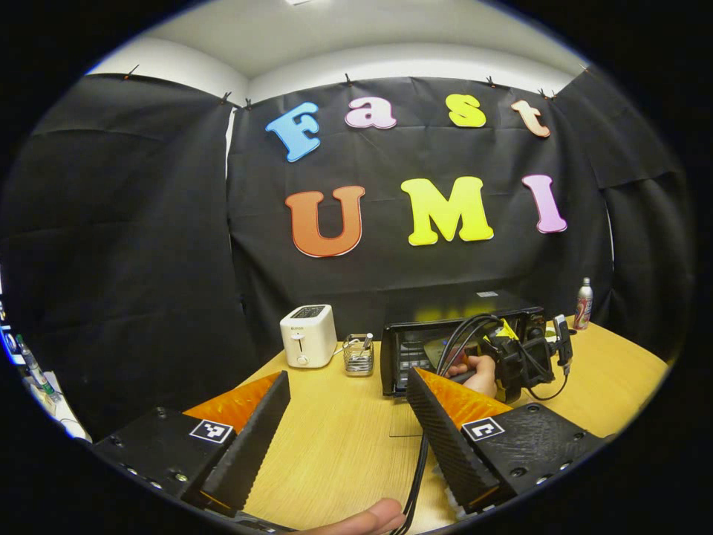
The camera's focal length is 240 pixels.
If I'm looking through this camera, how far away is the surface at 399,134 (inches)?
approx. 32.3 in
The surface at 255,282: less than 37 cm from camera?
nope
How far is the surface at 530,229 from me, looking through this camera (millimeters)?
approx. 724 mm
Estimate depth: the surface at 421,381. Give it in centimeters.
approx. 11.8 cm
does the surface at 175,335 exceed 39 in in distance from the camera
nope
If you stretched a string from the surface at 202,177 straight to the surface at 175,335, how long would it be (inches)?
approx. 24.8 in
